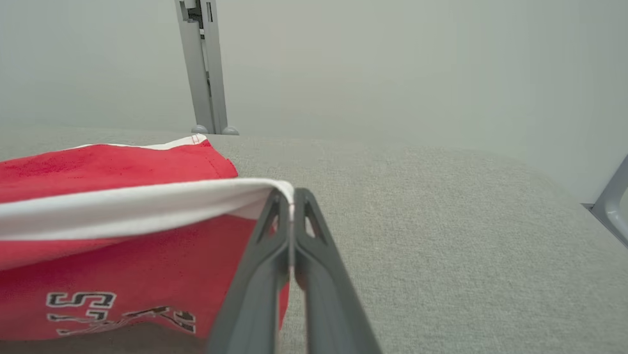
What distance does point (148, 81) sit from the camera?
66.3cm

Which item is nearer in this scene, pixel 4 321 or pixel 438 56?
pixel 4 321

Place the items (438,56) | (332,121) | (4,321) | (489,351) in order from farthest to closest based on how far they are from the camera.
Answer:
(332,121) > (438,56) > (489,351) > (4,321)

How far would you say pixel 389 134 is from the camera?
2.393 ft

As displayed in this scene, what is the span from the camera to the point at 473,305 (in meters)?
0.229

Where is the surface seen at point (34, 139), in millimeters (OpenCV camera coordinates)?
(-370, -49, 373)

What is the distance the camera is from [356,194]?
318 mm

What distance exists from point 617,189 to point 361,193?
82.7 cm

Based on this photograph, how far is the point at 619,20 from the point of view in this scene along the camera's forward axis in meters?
0.598

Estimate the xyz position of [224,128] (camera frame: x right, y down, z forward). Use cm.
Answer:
(-21.3, -11.4, 73.0)

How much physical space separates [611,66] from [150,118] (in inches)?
38.24

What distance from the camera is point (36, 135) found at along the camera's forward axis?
1.262 ft

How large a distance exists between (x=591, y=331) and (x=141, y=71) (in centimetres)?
78.2

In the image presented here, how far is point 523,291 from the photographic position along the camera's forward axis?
0.802ft

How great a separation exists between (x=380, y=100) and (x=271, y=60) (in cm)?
24.4

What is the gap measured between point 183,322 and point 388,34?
2.000 ft

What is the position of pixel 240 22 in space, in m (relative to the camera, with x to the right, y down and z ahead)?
(-0.143, -0.304, 0.598)

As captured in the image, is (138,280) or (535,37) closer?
(138,280)

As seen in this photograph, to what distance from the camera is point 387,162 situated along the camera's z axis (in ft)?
1.249

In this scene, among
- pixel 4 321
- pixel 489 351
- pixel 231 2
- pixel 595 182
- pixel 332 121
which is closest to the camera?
pixel 4 321

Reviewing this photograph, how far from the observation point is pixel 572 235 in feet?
1.006

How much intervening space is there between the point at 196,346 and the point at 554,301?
24.8 cm

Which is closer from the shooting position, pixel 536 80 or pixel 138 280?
pixel 138 280
